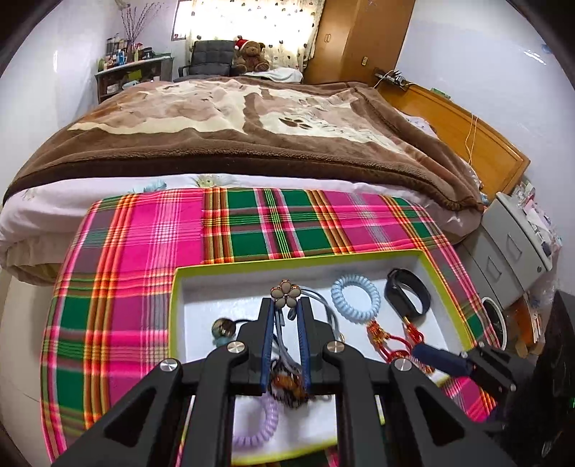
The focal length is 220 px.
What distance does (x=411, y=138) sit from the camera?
85.5 cm

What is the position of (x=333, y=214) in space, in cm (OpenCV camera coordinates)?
(6.8, -4.4, 29.4)

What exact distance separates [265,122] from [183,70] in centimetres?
172.3

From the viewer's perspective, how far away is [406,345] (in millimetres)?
183

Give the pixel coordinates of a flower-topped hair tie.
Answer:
[285,293]

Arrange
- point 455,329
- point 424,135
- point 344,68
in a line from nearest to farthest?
point 455,329
point 424,135
point 344,68

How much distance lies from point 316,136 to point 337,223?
50.8 centimetres

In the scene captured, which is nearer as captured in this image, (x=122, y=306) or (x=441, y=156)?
(x=122, y=306)

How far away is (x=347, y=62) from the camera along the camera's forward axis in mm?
1280

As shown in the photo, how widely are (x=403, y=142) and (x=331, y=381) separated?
1.095 m

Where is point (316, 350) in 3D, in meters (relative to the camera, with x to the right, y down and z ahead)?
(0.012, 0.040, 0.079)

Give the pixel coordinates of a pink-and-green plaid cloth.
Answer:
(144,244)

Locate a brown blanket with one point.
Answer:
(252, 119)

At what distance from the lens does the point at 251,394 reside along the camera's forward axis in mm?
65

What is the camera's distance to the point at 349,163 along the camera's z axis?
17.60 inches

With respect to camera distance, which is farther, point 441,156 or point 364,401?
point 441,156

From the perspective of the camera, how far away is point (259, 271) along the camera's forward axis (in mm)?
190

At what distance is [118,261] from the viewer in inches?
7.30

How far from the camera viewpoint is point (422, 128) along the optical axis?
3.342 feet

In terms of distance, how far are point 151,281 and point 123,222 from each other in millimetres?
100
